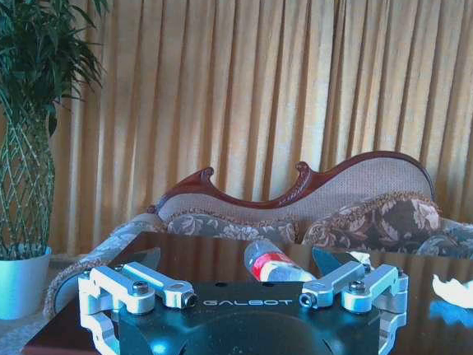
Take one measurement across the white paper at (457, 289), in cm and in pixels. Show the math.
Real span: about 3.9 cm
Edge pixels: (456, 305), (458, 280)
Span in pixels = sqrt((458 - 456)^2 + (305 - 280)^2) = 25 px
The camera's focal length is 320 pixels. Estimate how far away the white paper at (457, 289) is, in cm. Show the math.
Distance from the camera = focal length * real span / span in pixels = 320 * 3.9 / 25 = 49.9 cm
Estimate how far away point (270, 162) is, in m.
2.479
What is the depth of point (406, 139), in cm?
247.0
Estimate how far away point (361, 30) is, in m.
2.393
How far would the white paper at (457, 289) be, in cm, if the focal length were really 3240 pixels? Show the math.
Distance from the camera = focal length * real span / span in pixels = 3240 * 3.9 / 25 = 505.4 cm
